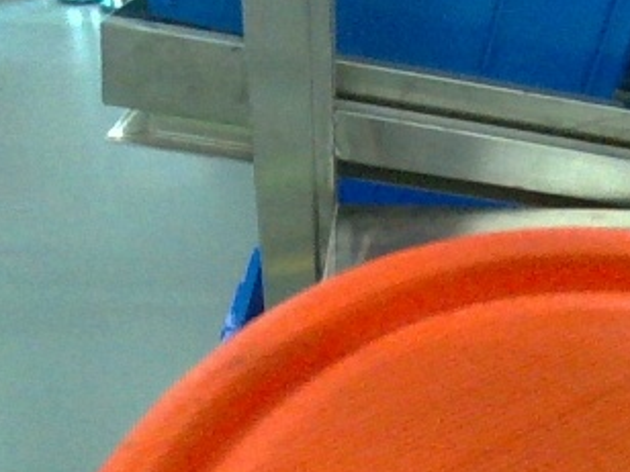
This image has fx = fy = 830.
Distance of the point at (410, 368) from the lens?
A) 8.9 cm
B) 38.8 cm
C) 18.6 cm
A) 8.9 cm
How far is the point at (238, 393) from where the picture was taken?
A) 18.4 cm
B) 4.4 cm
C) 9.0 cm
D) 2.2 cm
C) 9.0 cm
The point at (612, 432) and the point at (238, 393): distance?
A) 6.4 cm
B) 10.3 cm
C) 4.0 cm
C) 4.0 cm
